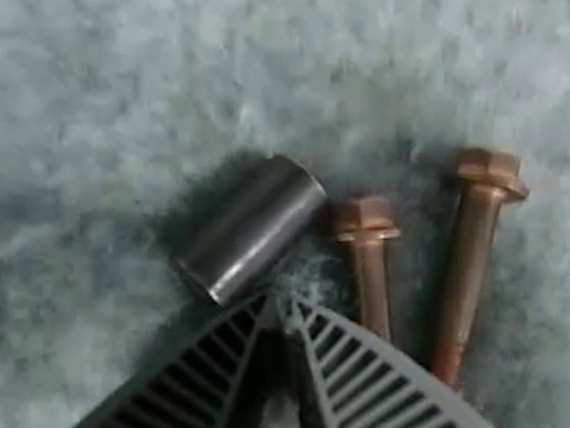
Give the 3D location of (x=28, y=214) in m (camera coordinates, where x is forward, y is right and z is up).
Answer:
(0.160, -0.057, 0.000)

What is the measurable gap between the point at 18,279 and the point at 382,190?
0.090 meters

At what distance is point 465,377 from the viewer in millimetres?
178

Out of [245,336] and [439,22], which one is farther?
[439,22]

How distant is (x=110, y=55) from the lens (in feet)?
0.562

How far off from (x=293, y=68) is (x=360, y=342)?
0.299ft

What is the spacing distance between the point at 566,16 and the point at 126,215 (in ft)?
0.465

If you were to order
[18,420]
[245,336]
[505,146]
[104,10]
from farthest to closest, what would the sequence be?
1. [505,146]
2. [104,10]
3. [18,420]
4. [245,336]

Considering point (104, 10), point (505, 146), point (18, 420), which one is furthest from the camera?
point (505, 146)

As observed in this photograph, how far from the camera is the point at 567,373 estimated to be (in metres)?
0.185

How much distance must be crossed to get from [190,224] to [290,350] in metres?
0.056

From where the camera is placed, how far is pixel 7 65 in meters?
0.165

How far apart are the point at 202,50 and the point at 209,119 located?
1.8 cm

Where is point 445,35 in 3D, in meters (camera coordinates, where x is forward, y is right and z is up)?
(0.197, 0.045, 0.050)

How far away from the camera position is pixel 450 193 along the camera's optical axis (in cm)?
18.7

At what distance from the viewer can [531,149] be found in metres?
0.197

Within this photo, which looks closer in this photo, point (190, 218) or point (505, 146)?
point (190, 218)

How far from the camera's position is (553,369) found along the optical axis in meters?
0.184

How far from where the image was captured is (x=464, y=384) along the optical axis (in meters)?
0.177

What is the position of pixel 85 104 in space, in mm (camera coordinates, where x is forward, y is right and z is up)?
(167, -47, 26)

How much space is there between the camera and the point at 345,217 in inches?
6.51

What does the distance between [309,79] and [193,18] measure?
0.109ft
